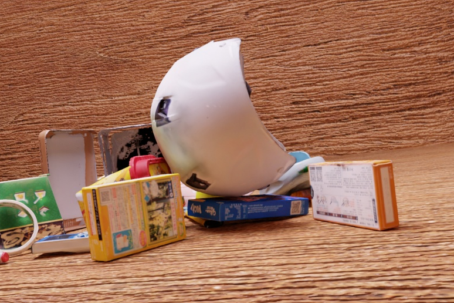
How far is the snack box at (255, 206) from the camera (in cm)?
77.8
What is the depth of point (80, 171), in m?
0.93
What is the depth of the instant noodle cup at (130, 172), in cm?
79.1
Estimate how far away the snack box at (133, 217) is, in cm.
65.9
